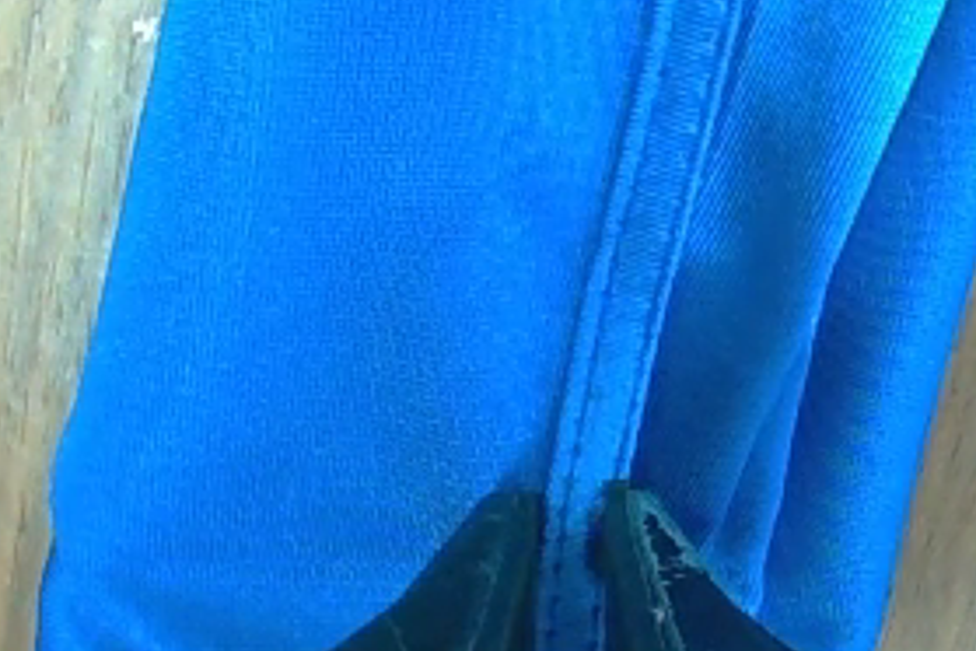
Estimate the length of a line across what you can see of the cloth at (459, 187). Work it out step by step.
True span: about 8.3 cm
Edges: (152, 85), (945, 349)
Span in pixels = sqrt((945 - 152)^2 + (349 - 85)^2) = 836 px
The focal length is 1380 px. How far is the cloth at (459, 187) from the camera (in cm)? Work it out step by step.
Depth = focal length * true span / span in pixels = 1380 * 8.3 / 836 = 13.7 cm
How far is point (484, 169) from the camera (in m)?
0.134
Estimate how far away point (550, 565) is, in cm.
14.2
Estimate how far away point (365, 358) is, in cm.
14.1
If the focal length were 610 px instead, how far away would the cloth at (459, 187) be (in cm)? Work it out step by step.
Depth = focal length * true span / span in pixels = 610 * 8.3 / 836 = 6.1 cm
